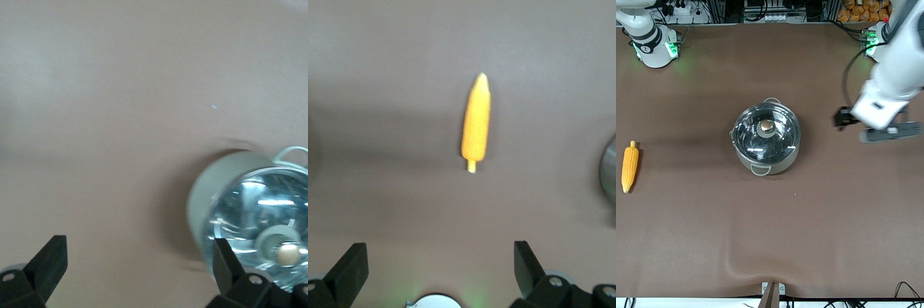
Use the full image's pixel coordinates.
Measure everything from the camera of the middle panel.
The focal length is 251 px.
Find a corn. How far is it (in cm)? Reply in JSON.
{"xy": [477, 122], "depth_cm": 51.7}
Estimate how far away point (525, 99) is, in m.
0.537
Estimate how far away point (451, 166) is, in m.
0.583
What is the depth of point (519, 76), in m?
0.525
